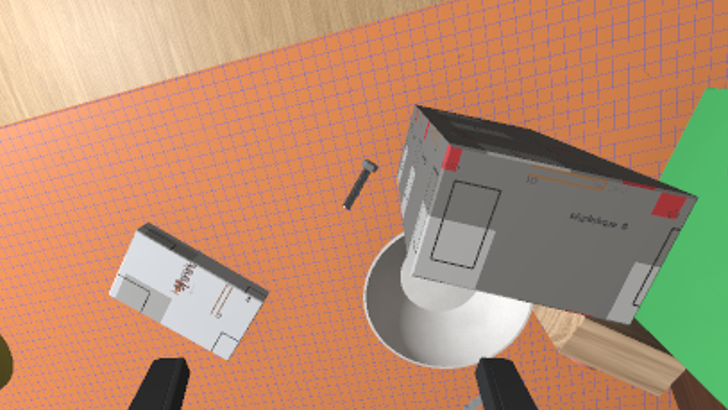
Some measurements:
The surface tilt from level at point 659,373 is 0°.
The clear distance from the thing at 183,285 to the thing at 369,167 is 0.087 m.
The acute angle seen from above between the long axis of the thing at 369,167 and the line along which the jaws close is 62°.
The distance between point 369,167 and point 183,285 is 0.155 m.
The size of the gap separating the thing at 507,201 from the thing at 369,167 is 0.012 m.
